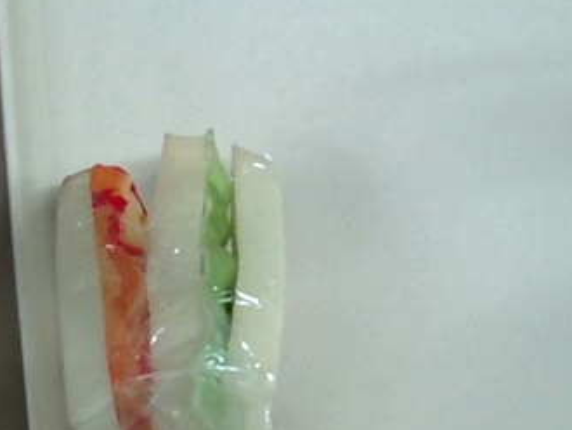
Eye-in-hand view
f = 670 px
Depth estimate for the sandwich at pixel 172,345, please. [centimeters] about 13.5 cm
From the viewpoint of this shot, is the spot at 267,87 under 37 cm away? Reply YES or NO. YES
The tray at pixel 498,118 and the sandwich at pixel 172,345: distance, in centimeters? about 14.5 cm
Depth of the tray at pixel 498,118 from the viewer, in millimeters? about 227 mm
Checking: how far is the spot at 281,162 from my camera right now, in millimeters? about 218 mm
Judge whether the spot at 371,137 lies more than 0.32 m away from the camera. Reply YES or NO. NO
